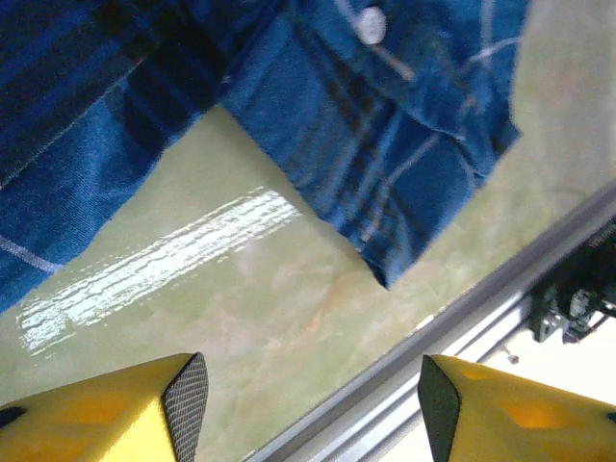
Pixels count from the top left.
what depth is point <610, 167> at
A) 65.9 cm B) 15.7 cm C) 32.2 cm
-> C
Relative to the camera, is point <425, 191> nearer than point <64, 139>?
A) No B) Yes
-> A
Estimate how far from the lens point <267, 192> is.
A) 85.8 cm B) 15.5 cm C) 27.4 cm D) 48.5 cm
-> B
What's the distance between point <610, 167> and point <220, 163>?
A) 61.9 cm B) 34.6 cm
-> B
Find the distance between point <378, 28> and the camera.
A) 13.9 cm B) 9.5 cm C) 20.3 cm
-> A
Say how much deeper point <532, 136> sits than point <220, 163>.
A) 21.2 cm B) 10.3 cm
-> B
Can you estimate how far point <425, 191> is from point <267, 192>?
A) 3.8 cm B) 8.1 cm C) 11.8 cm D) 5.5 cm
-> B
